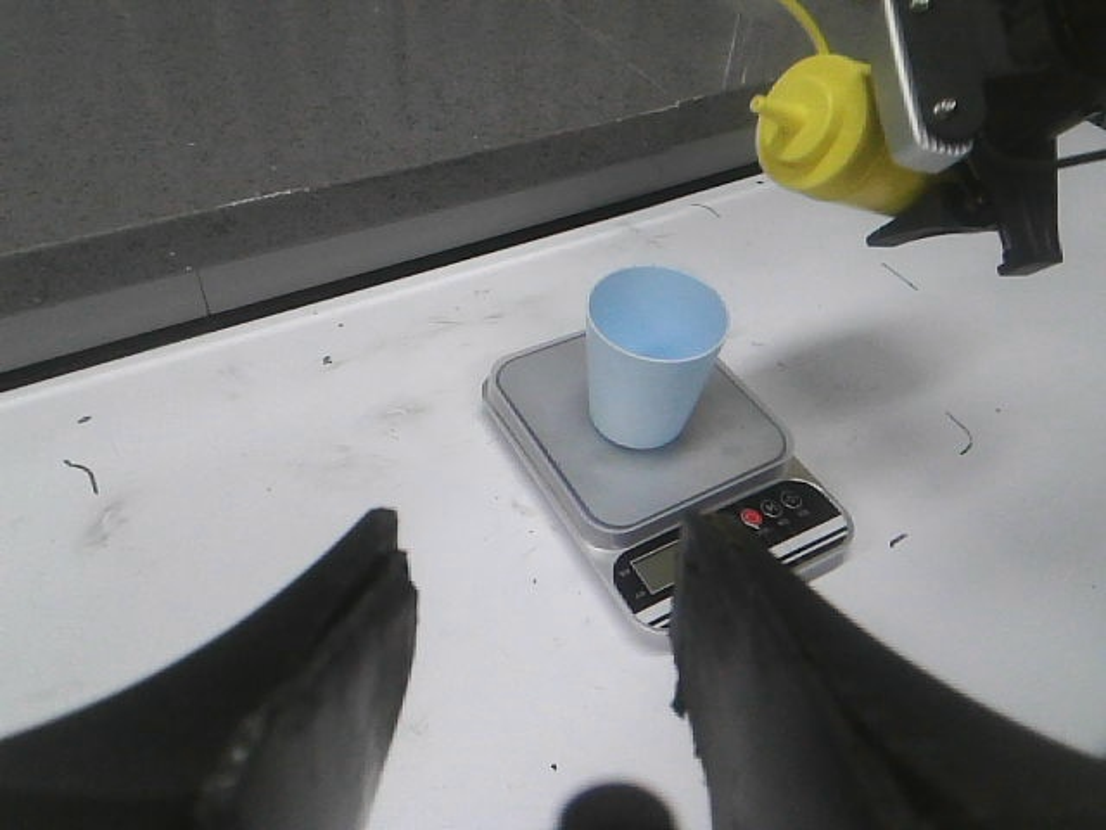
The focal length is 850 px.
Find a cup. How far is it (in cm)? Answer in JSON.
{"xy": [659, 324], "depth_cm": 47.8}
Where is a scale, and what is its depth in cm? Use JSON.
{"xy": [619, 500], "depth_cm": 45.2}
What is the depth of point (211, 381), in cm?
54.5
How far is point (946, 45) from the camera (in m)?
0.31
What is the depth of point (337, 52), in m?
0.59
